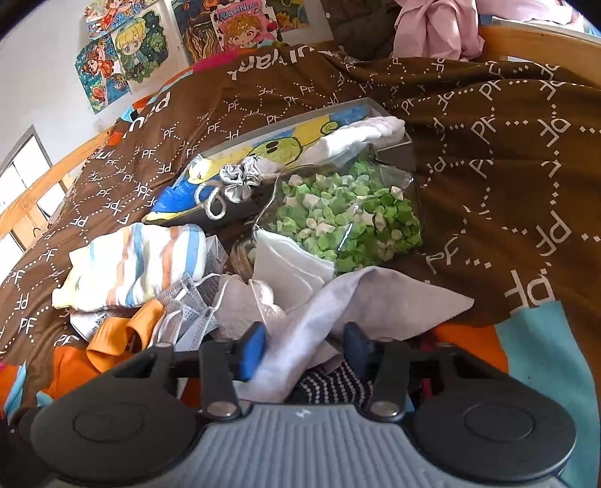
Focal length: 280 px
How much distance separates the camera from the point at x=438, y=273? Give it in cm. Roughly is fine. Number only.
19

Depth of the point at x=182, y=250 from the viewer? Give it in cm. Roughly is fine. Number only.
25

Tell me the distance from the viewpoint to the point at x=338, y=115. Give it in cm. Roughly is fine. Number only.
45

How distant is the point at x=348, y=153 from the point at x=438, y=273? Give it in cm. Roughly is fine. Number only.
13

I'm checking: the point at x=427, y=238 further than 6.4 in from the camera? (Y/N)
Y.

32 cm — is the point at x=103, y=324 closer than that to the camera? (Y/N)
Y.

